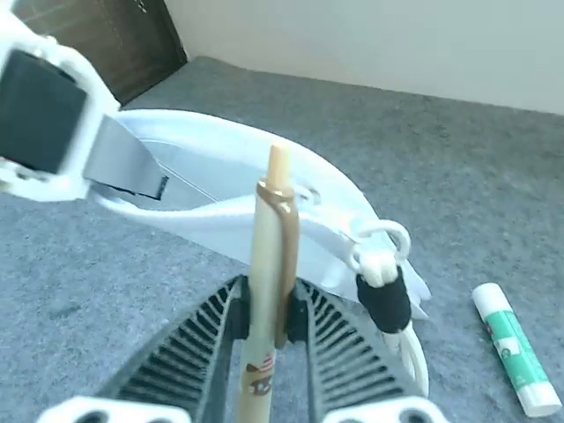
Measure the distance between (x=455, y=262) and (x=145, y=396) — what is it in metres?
0.291

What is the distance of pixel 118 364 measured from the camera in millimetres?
318

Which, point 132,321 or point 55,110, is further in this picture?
point 132,321

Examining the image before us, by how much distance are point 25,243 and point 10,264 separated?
31 millimetres

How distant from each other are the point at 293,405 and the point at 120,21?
0.660 meters

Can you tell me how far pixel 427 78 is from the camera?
0.490 metres

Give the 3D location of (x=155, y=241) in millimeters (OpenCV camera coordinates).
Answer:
(-143, 31, 416)

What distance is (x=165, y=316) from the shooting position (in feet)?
1.123

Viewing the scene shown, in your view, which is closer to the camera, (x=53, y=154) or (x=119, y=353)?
(x=53, y=154)

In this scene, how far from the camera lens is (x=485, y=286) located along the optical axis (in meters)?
0.280

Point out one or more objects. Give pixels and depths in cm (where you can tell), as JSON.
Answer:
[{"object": "black toggle", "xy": [382, 295]}, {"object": "glue stick", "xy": [511, 347], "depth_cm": 24.8}, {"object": "beige pen", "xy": [270, 264], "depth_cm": 12.2}]

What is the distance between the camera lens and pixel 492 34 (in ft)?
1.356

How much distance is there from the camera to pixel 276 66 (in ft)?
2.089

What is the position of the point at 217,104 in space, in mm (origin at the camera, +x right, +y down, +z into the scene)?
(-116, -167, 618)

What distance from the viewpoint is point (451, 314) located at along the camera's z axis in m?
0.291

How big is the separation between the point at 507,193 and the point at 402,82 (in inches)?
8.71

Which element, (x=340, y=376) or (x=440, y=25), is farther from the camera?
(x=440, y=25)

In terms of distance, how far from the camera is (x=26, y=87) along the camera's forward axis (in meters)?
0.134
